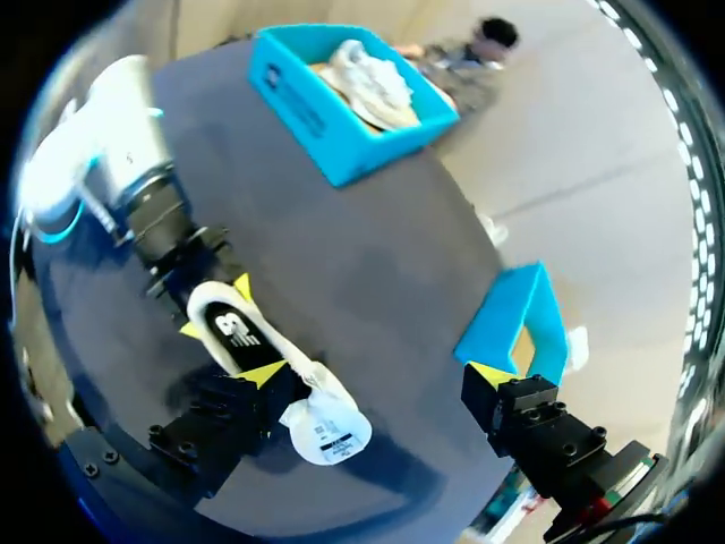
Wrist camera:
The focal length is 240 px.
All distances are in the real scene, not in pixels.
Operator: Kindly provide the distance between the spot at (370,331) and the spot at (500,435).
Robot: Around 13.3 in.
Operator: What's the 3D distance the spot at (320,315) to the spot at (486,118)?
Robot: Around 60.3 in.
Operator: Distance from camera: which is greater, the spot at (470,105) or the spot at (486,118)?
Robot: The spot at (486,118).
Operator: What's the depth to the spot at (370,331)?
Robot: Around 15.7 in.
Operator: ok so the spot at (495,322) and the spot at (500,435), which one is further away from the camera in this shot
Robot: The spot at (495,322).
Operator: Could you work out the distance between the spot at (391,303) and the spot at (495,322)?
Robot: Around 9.4 in.
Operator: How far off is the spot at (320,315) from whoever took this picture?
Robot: Around 14.1 in.
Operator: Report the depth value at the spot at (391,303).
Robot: Around 16.9 in.
